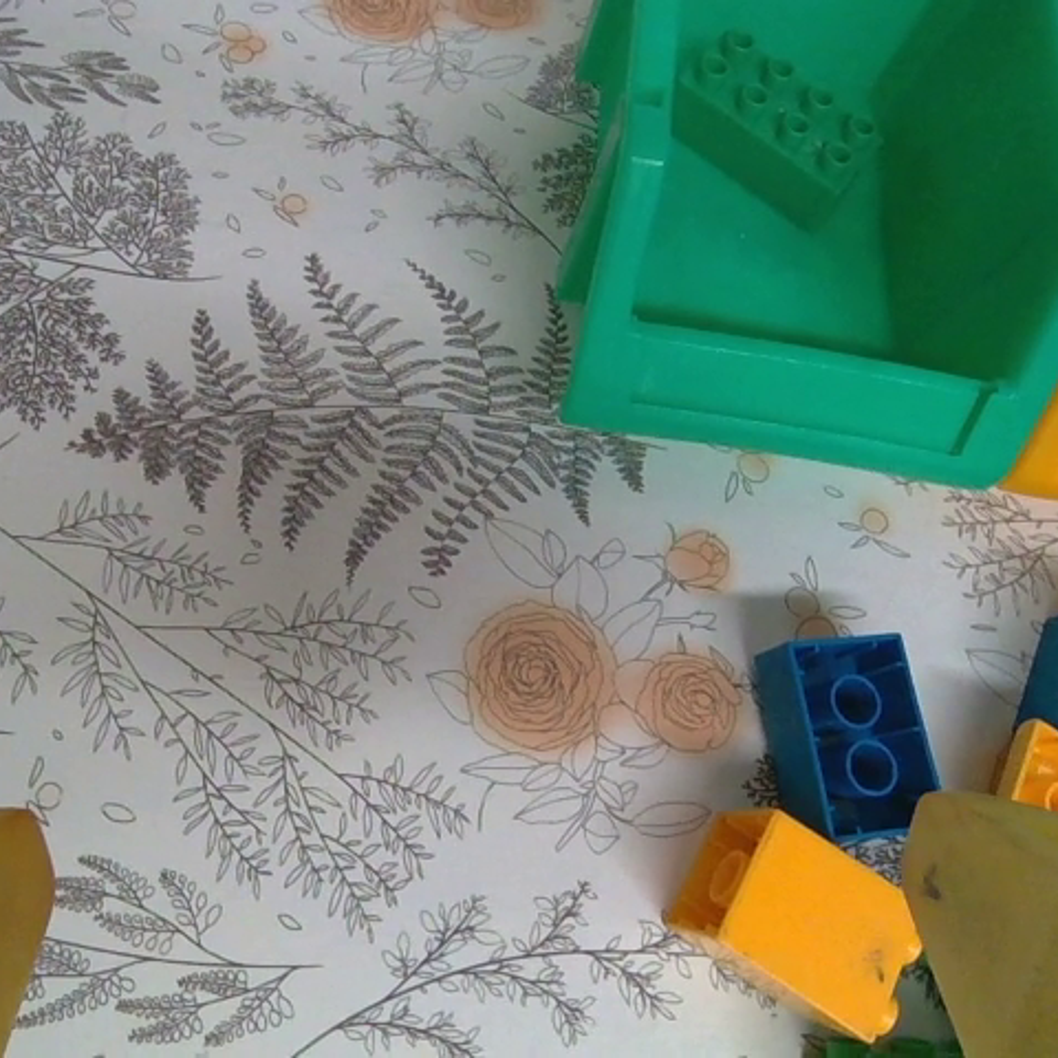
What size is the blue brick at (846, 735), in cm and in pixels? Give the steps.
Physical size ~ 4.8 cm
Edge pixels: (824, 639), (870, 836)
Size in the image = sqrt((870 - 824)**2 + (836 - 639)**2) = 202 px
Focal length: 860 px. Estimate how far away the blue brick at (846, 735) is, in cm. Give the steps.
Depth = focal length * physical size / size in the image = 860 * 4.8 / 202 = 20.4 cm
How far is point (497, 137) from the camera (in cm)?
28.3
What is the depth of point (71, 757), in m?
0.20
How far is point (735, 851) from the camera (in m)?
0.20
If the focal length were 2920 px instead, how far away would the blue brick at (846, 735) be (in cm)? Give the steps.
Depth = focal length * physical size / size in the image = 2920 * 4.8 / 202 = 69.4 cm
